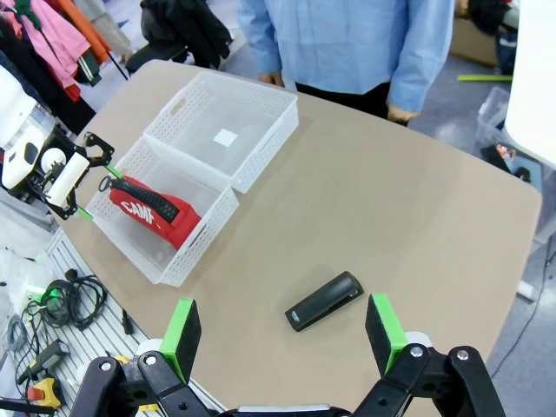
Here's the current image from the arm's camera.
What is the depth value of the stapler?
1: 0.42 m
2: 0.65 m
1
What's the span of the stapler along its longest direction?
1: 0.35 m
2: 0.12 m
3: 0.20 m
2
